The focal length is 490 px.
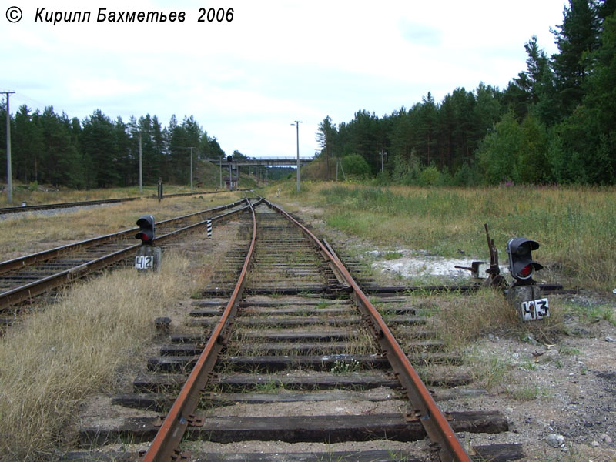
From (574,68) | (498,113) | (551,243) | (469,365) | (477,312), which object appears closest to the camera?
(469,365)

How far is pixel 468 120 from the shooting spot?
70.1m

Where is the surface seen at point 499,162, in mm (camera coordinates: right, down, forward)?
(16285, -5800, 41375)

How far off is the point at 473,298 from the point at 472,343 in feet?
4.75

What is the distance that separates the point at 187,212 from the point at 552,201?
17693 mm

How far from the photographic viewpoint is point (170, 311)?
19.4ft

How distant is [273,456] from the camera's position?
2762 millimetres

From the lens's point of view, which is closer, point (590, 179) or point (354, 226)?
point (354, 226)

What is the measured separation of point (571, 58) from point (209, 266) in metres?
41.9

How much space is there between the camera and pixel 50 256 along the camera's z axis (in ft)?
32.4

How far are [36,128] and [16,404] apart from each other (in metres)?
88.0

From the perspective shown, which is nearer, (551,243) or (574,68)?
(551,243)

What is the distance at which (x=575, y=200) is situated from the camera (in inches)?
505

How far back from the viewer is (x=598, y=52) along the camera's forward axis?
29.6 meters

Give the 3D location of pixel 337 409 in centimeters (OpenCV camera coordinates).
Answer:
(20, 122, 333)

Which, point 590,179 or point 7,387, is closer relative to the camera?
point 7,387

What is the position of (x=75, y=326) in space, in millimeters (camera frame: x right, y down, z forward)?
(-2323, 956, 4848)

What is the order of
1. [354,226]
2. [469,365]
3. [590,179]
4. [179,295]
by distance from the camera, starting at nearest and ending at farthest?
[469,365] → [179,295] → [354,226] → [590,179]

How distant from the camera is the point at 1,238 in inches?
537

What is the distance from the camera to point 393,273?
8250 mm

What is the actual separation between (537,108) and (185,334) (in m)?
48.0

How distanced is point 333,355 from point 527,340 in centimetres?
200

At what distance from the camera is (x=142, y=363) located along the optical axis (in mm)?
4215
